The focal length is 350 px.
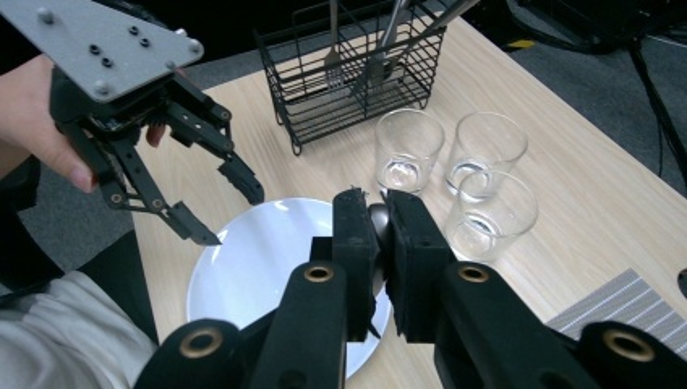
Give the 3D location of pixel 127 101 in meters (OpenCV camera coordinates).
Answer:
(-0.122, -0.054, 0.199)

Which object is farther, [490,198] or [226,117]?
[490,198]

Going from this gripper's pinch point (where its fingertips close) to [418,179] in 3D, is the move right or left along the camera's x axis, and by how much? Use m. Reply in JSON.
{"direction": "right", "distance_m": 0.075}

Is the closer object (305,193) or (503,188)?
(503,188)

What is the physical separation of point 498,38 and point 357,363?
66.65 inches

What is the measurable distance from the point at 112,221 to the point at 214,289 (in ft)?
3.347

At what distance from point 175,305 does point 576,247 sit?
0.439 m

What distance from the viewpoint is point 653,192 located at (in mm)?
426

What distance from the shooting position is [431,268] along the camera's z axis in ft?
0.259

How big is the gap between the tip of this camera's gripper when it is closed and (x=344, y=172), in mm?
341

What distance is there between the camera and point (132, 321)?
0.407m

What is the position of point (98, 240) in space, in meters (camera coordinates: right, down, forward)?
(-0.787, 0.146, 1.124)

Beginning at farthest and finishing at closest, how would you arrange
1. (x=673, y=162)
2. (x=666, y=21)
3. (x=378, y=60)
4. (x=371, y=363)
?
(x=666, y=21)
(x=673, y=162)
(x=378, y=60)
(x=371, y=363)

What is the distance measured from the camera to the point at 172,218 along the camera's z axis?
22.7cm

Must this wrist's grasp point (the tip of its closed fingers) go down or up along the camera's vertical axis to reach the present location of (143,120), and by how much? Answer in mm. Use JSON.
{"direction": "up", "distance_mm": 57}

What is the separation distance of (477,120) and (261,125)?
28.6 centimetres

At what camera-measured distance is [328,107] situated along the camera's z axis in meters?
0.511

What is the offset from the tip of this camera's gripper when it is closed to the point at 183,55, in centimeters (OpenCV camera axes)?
(-9.3, -8.2, 7.2)

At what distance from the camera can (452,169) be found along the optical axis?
15.85 inches

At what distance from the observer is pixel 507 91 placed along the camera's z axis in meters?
0.525

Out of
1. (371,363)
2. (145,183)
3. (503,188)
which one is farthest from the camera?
(503,188)

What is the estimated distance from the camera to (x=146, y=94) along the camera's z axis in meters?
0.206

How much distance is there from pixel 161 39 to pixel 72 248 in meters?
1.234

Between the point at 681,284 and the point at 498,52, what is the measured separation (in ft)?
1.318

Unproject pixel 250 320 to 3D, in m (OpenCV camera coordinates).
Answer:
(-0.091, 0.124, 0.349)

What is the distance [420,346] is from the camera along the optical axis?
338 mm

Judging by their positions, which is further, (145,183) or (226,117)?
(226,117)
